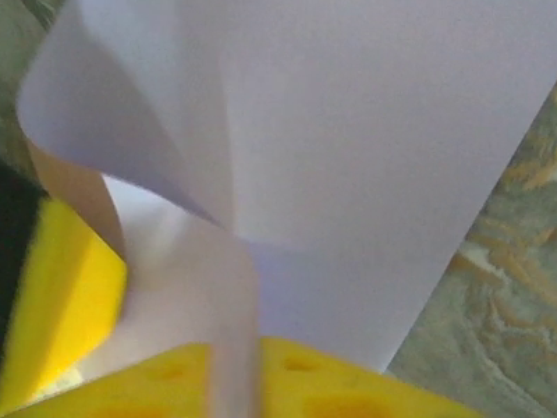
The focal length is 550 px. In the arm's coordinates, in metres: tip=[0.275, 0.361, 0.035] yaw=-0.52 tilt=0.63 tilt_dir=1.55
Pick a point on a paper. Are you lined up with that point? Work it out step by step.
Paper: pixel (318, 28)
Spot straight below the gripper: (259, 347)
Error right in the picture ≈ 0.013 m
Error up in the picture ≈ 0.064 m
Picture right, in the arm's axes = (cos(yaw), sin(yaw)) = (cos(-0.52), sin(-0.52)) = (0.868, -0.497)
Picture up, in the arm's axes = (-sin(yaw), cos(yaw)) = (0.497, 0.868)
Move = error right * picture right + error up * picture up = 0.013 * (0.868, -0.497) + 0.064 * (0.497, 0.868) = (0.043, 0.049) m
Goal = tip + move = (0.275, 0.361) + (0.043, 0.049) = (0.318, 0.410) m
Length of the move = sqrt(0.043^2 + 0.049^2) = 0.065 m
Lined up (within 0.02 m)? 0.065 >= 0.02, so no
